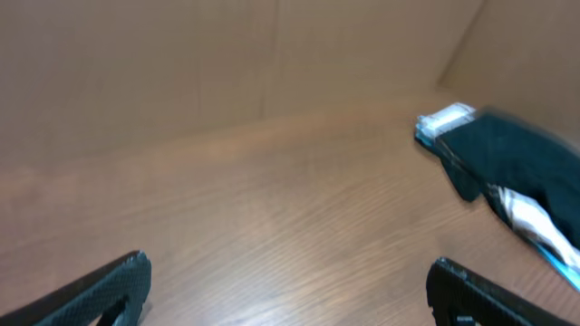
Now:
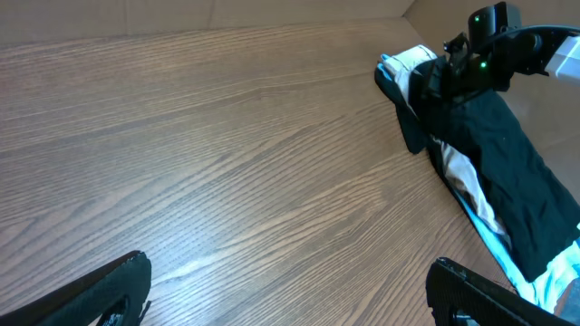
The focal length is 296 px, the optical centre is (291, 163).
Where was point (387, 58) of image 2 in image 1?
[423, 118]
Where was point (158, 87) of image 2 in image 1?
[222, 164]
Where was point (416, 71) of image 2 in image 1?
[455, 124]
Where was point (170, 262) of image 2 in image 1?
[231, 306]
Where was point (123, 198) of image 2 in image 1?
[194, 251]
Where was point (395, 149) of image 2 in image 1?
[446, 199]
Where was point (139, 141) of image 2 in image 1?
[207, 206]
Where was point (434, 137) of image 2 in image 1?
[488, 183]
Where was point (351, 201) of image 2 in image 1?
[404, 250]
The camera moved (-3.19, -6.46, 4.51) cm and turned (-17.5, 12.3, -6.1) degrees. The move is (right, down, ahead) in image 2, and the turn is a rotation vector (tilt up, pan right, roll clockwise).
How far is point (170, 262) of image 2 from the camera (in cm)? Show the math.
In image 1: (231, 306)
Lens distortion: small
Without the rotation = (231, 306) rotated by (17.5, -12.3, 6.1) degrees = (159, 202)
Shift in y = 202 - 262 = -60 px
Pixels from centre = 202 - 163 = 39 px
Depth = (focal length * move down - pixels from centre * move ahead) / shift = (296 * (-6.46) - 39 * 4.51) / (-60) = (-1912.16 - 175.89) / (-60) = -2088.05 / (-60) = 34.8 cm
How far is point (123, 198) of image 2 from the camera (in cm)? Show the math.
In image 1: (194, 251)
Lens distortion: small
Without the rotation = (194, 251) rotated by (17.5, -12.3, 6.1) degrees = (118, 147)
Shift in y = 147 - 198 = -51 px
Pixels from centre = 147 - 163 = -16 px
Depth = (focal length * move down - pixels from centre * move ahead) / shift = (296 * (-6.46) - (-16) * 4.51) / (-51) = (-1912.16 - (-72.16)) / (-51) = -1840 / (-51) = 36.1 cm
